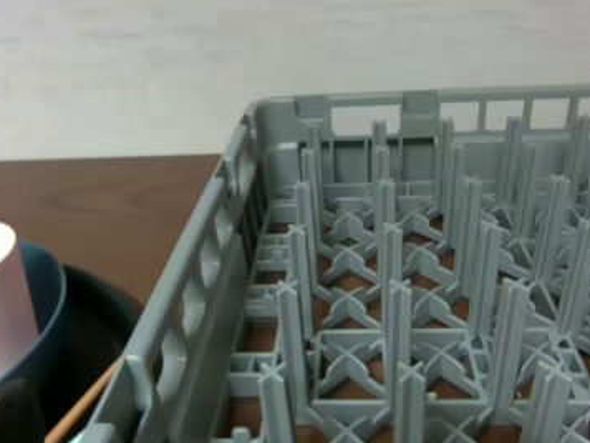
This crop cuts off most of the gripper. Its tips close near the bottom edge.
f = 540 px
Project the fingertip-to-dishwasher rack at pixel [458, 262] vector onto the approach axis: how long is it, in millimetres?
Roughly 257 mm.

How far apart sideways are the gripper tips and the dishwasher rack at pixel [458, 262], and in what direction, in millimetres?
Right: 95 mm.

